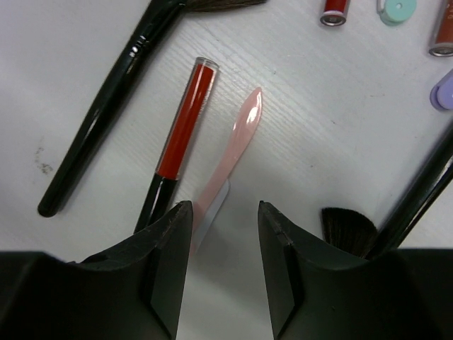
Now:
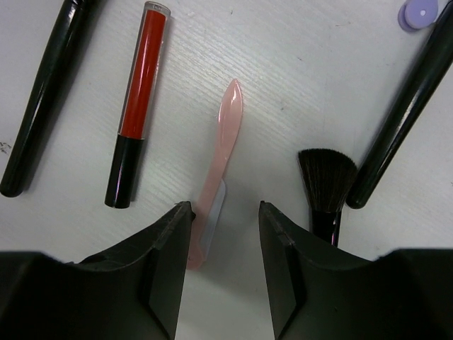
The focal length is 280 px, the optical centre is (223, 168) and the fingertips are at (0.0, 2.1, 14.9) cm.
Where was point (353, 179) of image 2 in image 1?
[373, 243]
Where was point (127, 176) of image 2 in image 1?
[158, 210]
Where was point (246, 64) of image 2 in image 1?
[282, 121]
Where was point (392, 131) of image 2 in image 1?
[416, 200]
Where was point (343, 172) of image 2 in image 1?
[364, 236]
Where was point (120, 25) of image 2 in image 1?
[170, 72]
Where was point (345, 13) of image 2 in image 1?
[380, 86]
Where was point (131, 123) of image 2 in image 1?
[169, 164]
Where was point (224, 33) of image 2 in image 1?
[265, 91]
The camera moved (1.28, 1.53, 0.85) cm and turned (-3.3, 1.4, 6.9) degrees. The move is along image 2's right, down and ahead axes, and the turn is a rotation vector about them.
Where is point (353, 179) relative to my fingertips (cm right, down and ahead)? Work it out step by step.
Match in image 1: (373, 243)
Lens distortion: small
Without the rotation = (373, 243) rotated by (3.3, -1.4, -6.9) degrees = (369, 208)
Parallax in y = 208 - 179 = 29 px
Pixels from centre = 208 - 168 = 40 px
Depth = (focal length * move down - pixels from centre * move ahead) / parallax = (280 * 1.53 - 40 * 0.85) / 29 = (428.4 - 34) / 29 = 394.4 / 29 = 13.6 cm
Right of the camera = (x - centre x) * depth / focal length = (353 - 223) * 13.6 / 280 = 6.3 cm
Down from the camera = (y - centre y) * depth / focal length = (179 - 168) * 13.6 / 280 = 0.5 cm
From the fingertips = (right, down, depth) - fingertips = (6.3, 0.5, 13.6) - (0.0, 2.1, 14.9) = (6.3, -1.6, -1.3) cm
Between the fingers? no
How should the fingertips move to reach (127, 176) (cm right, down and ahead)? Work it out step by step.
Match in image 1: (158, 210)
Lens distortion: small
Without the rotation = (158, 210) rotated by (3.3, -1.4, -6.9) degrees = (156, 202)
Parallax in x = 156 - 127 = 29 px
Pixels from centre = 156 - 223 = -67 px
Depth = (focal length * move right - pixels from centre * move ahead) / parallax = (280 * 1.28 - (-67) * 0.85) / 29 = (358.4 - (-56.95)) / 29 = 415.35 / 29 = 14.3 cm
Right of the camera = (x - centre x) * depth / focal length = (127 - 223) * 14.3 / 280 = -4.9 cm
Down from the camera = (y - centre y) * depth / focal length = (176 - 168) * 14.3 / 280 = 0.4 cm
From the fingertips = (right, down, depth) - fingertips = (-4.9, 0.4, 14.3) - (0.0, 2.1, 14.9) = (-4.9, -1.7, -0.6) cm
Between the fingers? maybe
